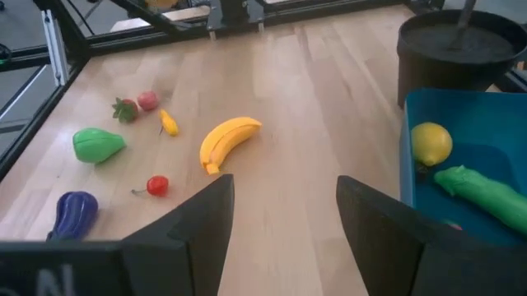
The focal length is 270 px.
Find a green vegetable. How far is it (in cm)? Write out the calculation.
Location: (482, 193)
Edges: (479, 206), (493, 180)
Size in pixels = √((493 - 479)² + (206 - 180)²) = 30 px
Real size ≈ 2.7 cm
Distance = focal length × real size / size in pixels = 270 × 2.7 / 30 = 24.3 cm
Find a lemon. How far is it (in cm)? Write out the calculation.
Location: (430, 142)
Edges: (424, 123), (437, 164)
Size in pixels = √((437 - 424)² + (164 - 123)²) = 43 px
Real size ≈ 4.6 cm
Distance = focal length × real size / size in pixels = 270 × 4.6 / 43 = 28.9 cm
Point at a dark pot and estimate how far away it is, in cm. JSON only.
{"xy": [457, 49], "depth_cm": 29.1}
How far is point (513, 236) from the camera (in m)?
0.235
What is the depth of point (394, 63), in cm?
43.5
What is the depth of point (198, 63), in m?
0.528
